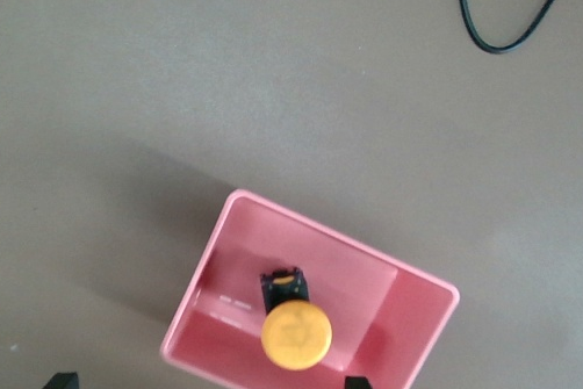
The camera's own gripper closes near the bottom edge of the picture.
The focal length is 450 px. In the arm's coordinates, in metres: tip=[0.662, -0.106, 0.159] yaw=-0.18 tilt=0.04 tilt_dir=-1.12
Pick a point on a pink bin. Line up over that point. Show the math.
Pink bin: at (209, 293)
Where the gripper would land: (222, 274)
Gap right in the image ≈ -0.010 m
Gap up in the image ≈ -0.014 m
Image right, in the arm's axes = (cos(yaw), sin(yaw)) = (cos(-0.18), sin(-0.18)) = (0.984, -0.179)
Image up, in the arm's axes = (-sin(yaw), cos(yaw)) = (0.179, 0.984)
Move = gap right * image right + gap up * image up = -0.010 * (0.984, -0.179) + (-0.014) * (0.179, 0.984) = (-0.012, -0.012) m
Goal = tip + move = (0.662, -0.106) + (-0.012, -0.012) = (0.650, -0.118) m
Length of the move = sqrt((-0.012)^2 + (-0.012)^2) = 0.017 m
Lined up to begin with (within 0.02 m)? 0.017 < 0.02, so yes
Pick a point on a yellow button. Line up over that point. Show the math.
Yellow button: at (295, 335)
Where the gripper would land: (222, 274)
Gap right in the image ≈ 0.040 m
Gap up in the image ≈ -0.014 m
Image right, in the arm's axes = (cos(yaw), sin(yaw)) = (cos(-0.18), sin(-0.18)) = (0.984, -0.179)
Image up, in the arm's axes = (-sin(yaw), cos(yaw)) = (0.179, 0.984)
Move = gap right * image right + gap up * image up = 0.040 * (0.984, -0.179) + (-0.014) * (0.179, 0.984) = (0.037, -0.021) m
Goal = tip + move = (0.662, -0.106) + (0.037, -0.021) = (0.699, -0.127) m
Length of the move = sqrt(0.037^2 + (-0.021)^2) = 0.043 m
Lined up to begin with (within 0.02 m)? 0.043 >= 0.02, so no
